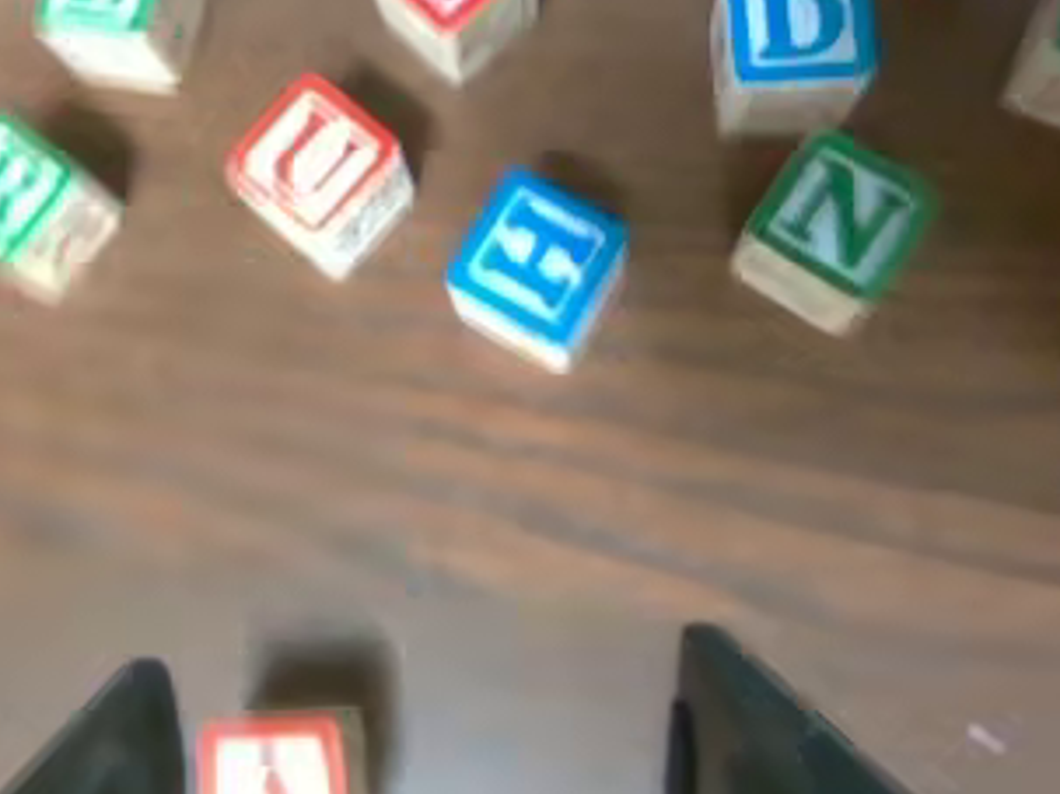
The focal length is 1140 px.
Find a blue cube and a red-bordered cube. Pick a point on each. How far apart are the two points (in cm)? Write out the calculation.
Blue cube: at (533, 274), depth ≈ 24.4 cm
Red-bordered cube: at (316, 169), depth ≈ 25.7 cm
Offset across the image ≈ 5.3 cm
Depth offset = 25.7 − 24.4 = 1.3 cm
Distance = √(offset across the image² + depth offset²) = √(5.3² + 1.3²) = 5.5 cm
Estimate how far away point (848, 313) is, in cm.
24.4
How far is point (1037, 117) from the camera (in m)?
0.262
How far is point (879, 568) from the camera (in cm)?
24.9
